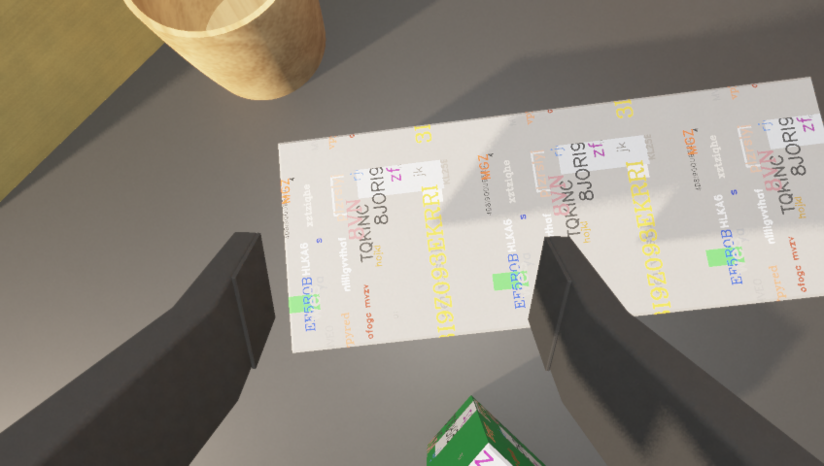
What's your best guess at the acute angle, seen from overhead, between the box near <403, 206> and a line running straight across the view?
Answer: 6°
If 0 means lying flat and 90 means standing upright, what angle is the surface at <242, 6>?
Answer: 0°
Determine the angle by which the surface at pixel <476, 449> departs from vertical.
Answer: 1°
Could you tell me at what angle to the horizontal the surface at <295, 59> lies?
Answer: 85°
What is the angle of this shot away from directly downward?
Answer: 9°
